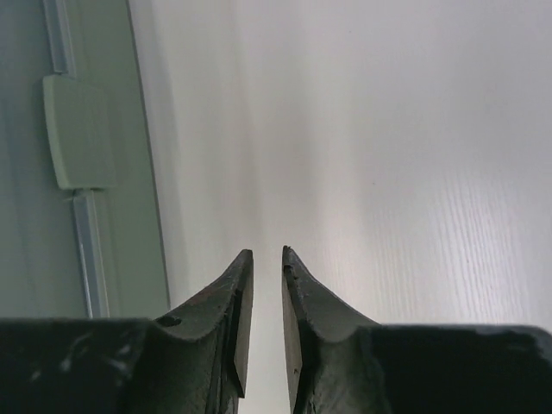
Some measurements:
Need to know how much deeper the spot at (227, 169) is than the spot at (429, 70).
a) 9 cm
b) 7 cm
b
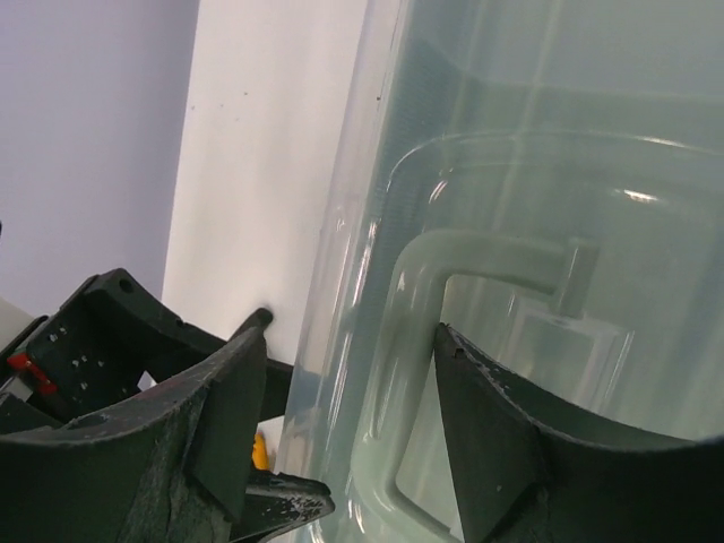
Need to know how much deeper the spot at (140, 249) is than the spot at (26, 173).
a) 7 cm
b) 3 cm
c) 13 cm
c
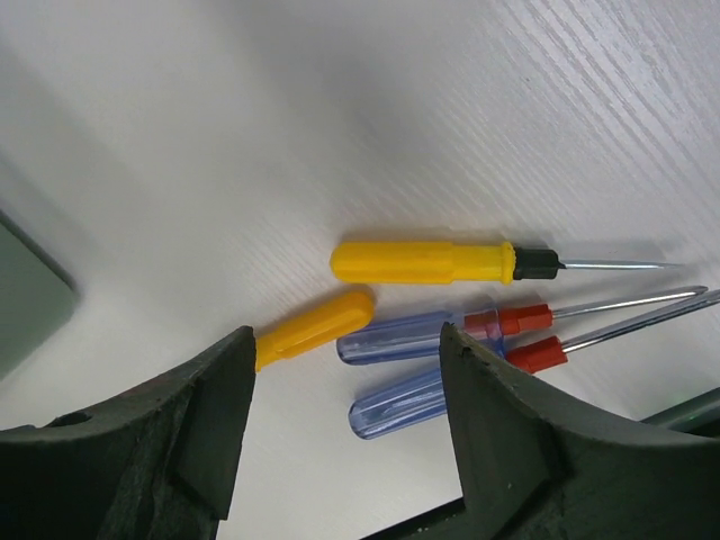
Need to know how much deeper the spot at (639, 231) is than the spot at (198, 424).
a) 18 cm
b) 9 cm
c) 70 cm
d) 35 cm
b
